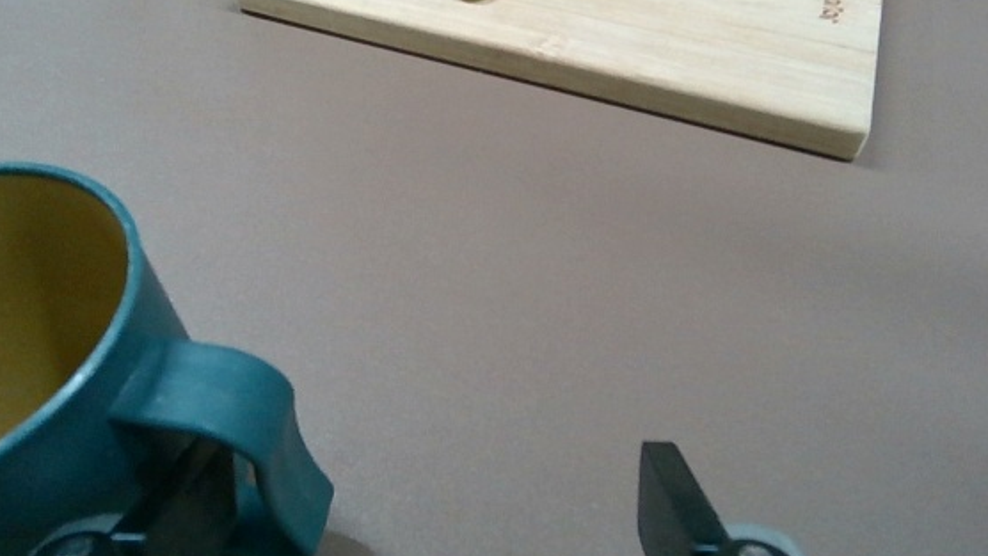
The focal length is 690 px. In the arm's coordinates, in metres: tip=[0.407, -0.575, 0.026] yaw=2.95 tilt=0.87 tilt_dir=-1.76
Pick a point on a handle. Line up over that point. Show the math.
Handle: at (217, 393)
Going straight down, the gripper lands at: (446, 535)
Gap right in the image ≈ -0.038 m
Gap up in the image ≈ -0.005 m (measured in the arm's xy plane; from this camera angle, the point appears above the landing spot)
Image right, in the arm's axes = (cos(yaw), sin(yaw)) = (cos(2.95), sin(2.95)) = (-0.982, 0.190)
Image up, in the arm's axes = (-sin(yaw), cos(yaw)) = (-0.190, -0.982)
Move = gap right × image right + gap up × image up = -0.038 × (-0.982, 0.190) + (-0.005) × (-0.190, -0.982) = (0.038, -0.002) m
Goal = tip + move = (0.407, -0.575) + (0.038, -0.002) = (0.445, -0.577) m
Length of the move = √(0.038² + (-0.002)²) = 0.038 m
Already lined up (within 0.02 m)? 0.038 ≥ 0.02, so no
